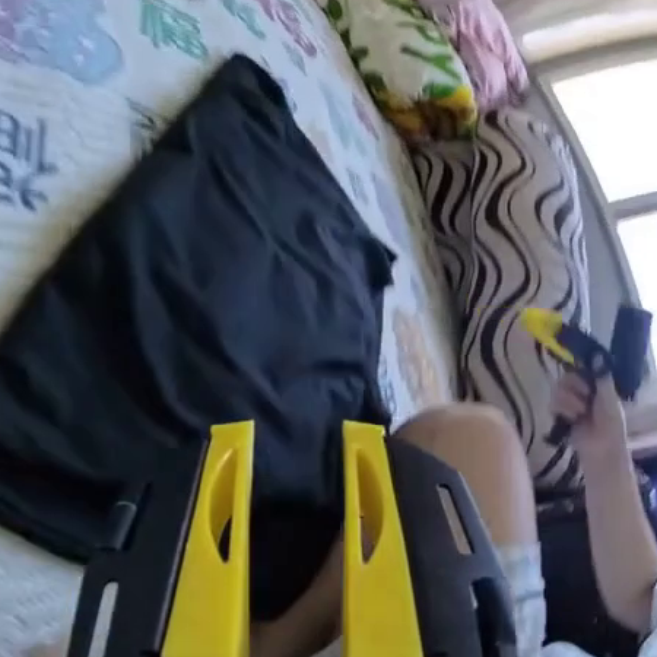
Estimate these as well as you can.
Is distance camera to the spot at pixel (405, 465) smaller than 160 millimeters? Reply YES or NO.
YES.
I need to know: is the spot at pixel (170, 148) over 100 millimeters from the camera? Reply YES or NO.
YES.
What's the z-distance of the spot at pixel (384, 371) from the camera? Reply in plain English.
The camera sees the spot at pixel (384, 371) at a depth of 548 millimeters.
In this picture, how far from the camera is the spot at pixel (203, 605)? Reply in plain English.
The distance from the camera to the spot at pixel (203, 605) is 60 millimeters.
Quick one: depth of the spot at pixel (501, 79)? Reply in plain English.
Relative to the camera, the spot at pixel (501, 79) sits at a depth of 1265 millimeters.
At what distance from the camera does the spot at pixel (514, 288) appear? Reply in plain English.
The camera is separated from the spot at pixel (514, 288) by 911 millimeters.
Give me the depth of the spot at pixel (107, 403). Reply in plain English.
Looking through the camera, the spot at pixel (107, 403) is about 199 millimeters away.
